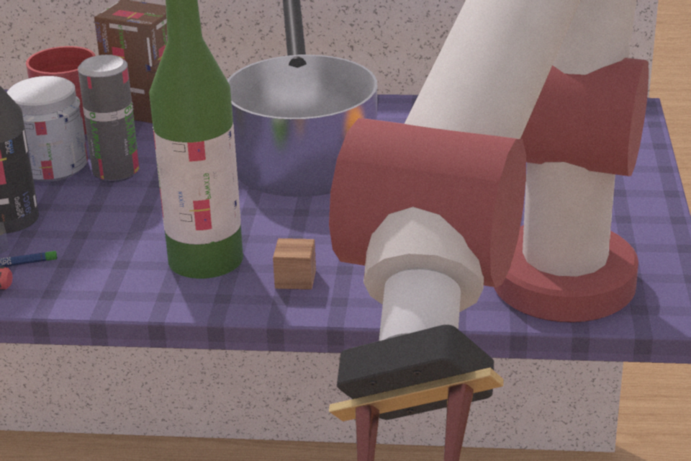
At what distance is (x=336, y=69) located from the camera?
1555 millimetres

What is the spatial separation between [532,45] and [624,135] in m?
0.199

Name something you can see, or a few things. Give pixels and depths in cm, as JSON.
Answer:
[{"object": "cube", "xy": [294, 263], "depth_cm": 129.1}, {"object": "pot", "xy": [296, 92], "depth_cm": 157.9}]

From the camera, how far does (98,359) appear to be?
2146 mm

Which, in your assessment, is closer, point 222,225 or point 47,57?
point 222,225

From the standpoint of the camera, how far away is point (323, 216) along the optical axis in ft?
4.680

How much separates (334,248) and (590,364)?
1.211 m

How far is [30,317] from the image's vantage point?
127.7 centimetres

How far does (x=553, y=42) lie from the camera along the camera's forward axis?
100.5cm

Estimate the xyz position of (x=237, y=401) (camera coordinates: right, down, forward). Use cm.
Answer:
(-17.4, 27.5, 216.6)

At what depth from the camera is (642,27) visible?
178.4cm

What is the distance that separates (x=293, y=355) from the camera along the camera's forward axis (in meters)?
2.109

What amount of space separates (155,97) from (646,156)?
0.587 meters

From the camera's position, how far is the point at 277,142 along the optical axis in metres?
1.432

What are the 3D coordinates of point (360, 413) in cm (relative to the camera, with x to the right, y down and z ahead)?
(1.0, 11.8, 87.5)

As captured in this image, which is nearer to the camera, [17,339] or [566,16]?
[566,16]

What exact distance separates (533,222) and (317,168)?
0.295 meters

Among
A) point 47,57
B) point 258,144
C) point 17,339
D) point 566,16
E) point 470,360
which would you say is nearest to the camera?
point 470,360
